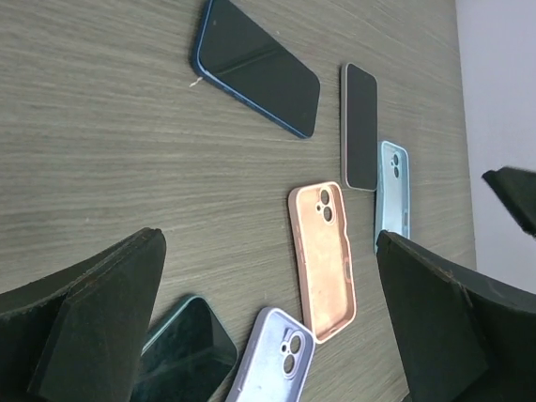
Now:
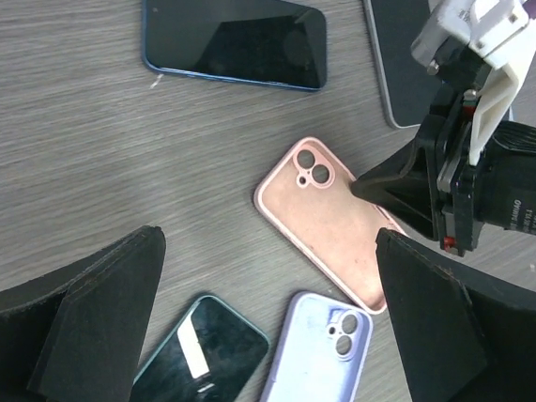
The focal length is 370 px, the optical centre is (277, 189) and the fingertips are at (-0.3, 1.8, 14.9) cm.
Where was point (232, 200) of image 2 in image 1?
[231, 210]
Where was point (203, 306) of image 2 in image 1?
[193, 305]
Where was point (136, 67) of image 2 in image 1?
[183, 62]
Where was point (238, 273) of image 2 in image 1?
[222, 281]
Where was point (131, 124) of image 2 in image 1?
[167, 111]
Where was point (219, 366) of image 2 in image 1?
[195, 369]
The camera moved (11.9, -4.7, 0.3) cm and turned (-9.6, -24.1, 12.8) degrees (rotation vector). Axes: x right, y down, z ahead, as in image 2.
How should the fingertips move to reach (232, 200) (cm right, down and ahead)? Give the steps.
Match in image 1: (231, 210)
Lens distortion: small
Without the rotation = (231, 210) rotated by (9.6, 24.1, -12.8) degrees = (388, 139)
Disparity in x = 388 − 232 = 156 px
Pixels from centre = 388 − 277 = 111 px
Depth = (focal length × move right − pixels from centre × move ahead) / disparity = (370 × 11.9 − 111 × 0.3) / 156 = (4403 − 33.3) / 156 = 4369.7 / 156 = 28.0 cm
Right of the camera = (x − centre x) × depth / focal length = (232 − 277) × 28.0 / 370 = -3.4 cm
Down from the camera = (y − centre y) × depth / focal length = (200 − 189) × 28.0 / 370 = 0.8 cm
Offset = (right, down, depth) − fingertips = (-3.4, 0.8, 28.0) − (-0.3, 1.8, 14.9) = (-3.1, -1.0, 13.1) cm
Between the fingers? no
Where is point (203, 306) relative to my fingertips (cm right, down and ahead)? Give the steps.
Match in image 1: (193, 305)
Lens distortion: small
Without the rotation = (193, 305) rotated by (9.6, 24.1, -12.8) degrees = (371, 238)
Disparity in x = 371 − 203 = 168 px
Pixels from centre = 371 − 277 = 94 px
Depth = (focal length × move right − pixels from centre × move ahead) / disparity = (370 × 11.9 − 94 × 0.3) / 168 = (4403 − 28.2) / 168 = 4374.8 / 168 = 26.0 cm
Right of the camera = (x − centre x) × depth / focal length = (203 − 277) × 26.0 / 370 = -5.2 cm
Down from the camera = (y − centre y) × depth / focal length = (306 − 189) × 26.0 / 370 = 8.2 cm
Offset = (right, down, depth) − fingertips = (-5.2, 8.2, 26.0) − (-0.3, 1.8, 14.9) = (-4.9, 6.4, 11.1) cm
Between the fingers? no
